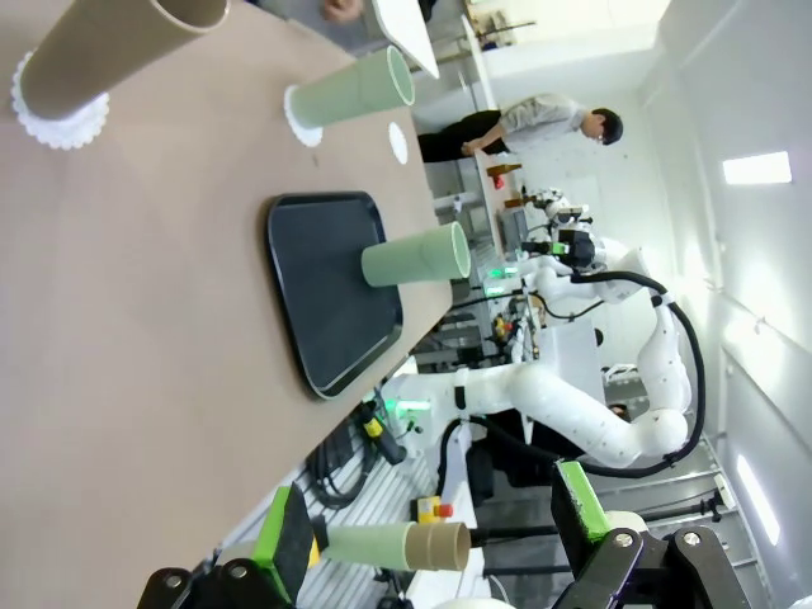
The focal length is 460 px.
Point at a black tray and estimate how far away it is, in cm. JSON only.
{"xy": [345, 322], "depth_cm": 66.1}
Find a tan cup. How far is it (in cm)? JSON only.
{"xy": [103, 41], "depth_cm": 19.8}
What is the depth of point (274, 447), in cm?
46.8
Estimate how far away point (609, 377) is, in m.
3.152
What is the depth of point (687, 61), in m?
2.955
